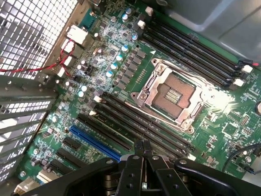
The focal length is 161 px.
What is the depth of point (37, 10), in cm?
14.9
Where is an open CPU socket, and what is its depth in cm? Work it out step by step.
Location: (171, 95)
Opposite edges: (146, 81), (201, 109)
Apparent size = sqrt((201 - 146)^2 + (109 - 81)^2) = 62 px
True size: about 8.3 cm
Depth = focal length * true size / apparent size = 161 * 8.3 / 62 = 21.6 cm
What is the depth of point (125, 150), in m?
0.23
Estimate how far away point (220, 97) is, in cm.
21.9
